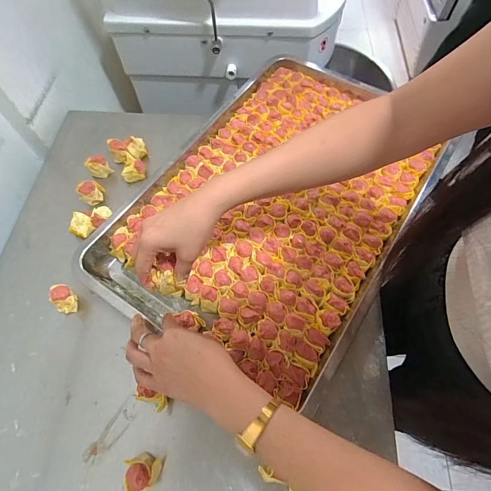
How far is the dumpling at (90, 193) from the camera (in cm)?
57.1
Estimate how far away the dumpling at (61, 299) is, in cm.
47.9
